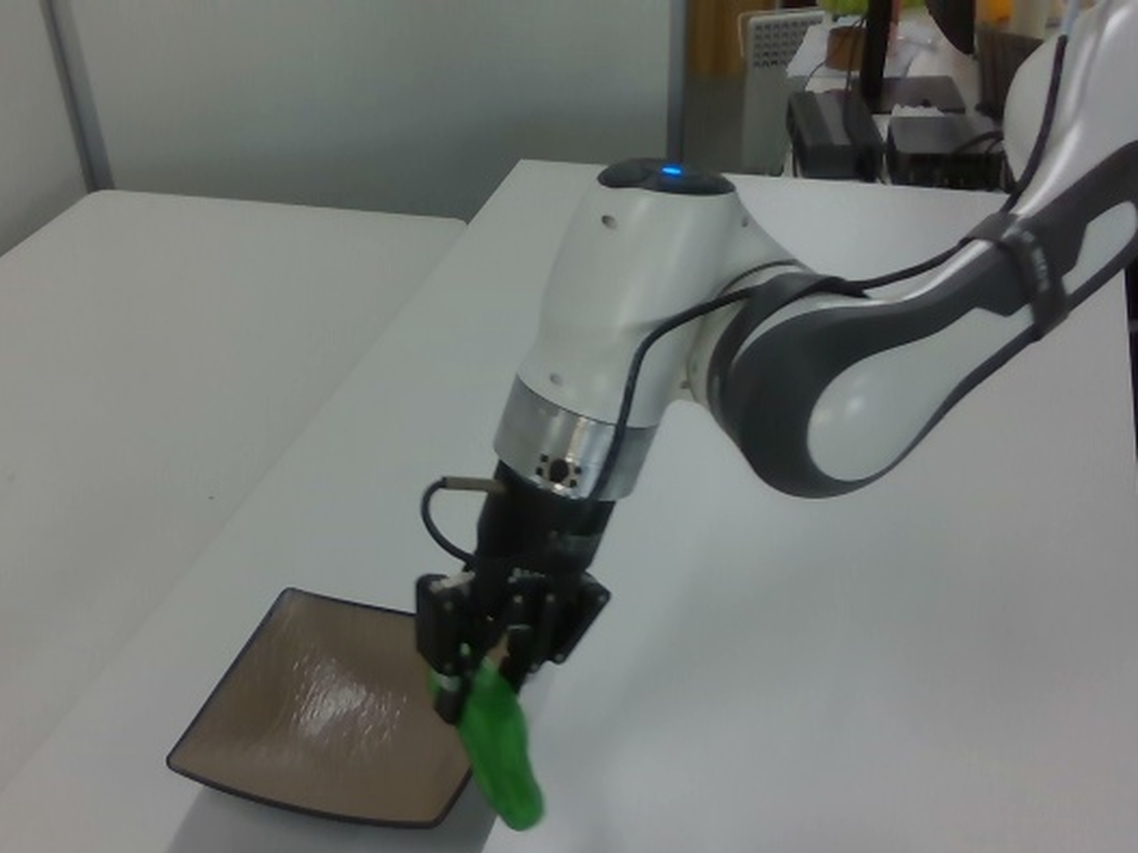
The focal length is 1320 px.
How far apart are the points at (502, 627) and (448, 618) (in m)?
0.04
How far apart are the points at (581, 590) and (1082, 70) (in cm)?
40.2
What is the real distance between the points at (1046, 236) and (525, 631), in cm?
36.8
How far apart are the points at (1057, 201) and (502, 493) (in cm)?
32.6
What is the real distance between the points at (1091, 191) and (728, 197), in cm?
17.7
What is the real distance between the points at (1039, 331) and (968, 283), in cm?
5.8
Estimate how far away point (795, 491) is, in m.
0.69
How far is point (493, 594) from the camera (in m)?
0.78
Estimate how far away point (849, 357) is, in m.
0.64
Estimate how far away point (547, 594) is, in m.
0.80
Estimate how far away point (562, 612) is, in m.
0.84
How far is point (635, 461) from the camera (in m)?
0.74
